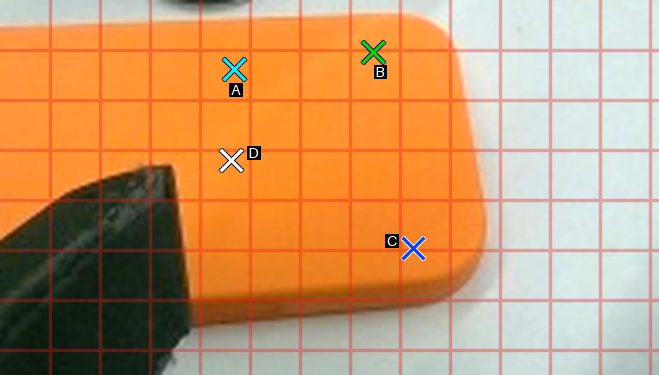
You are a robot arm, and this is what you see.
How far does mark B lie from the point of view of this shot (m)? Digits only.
0.175
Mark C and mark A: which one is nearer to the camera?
mark C
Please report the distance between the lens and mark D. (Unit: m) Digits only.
0.160
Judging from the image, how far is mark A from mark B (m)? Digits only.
0.032
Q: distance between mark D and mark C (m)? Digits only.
0.043
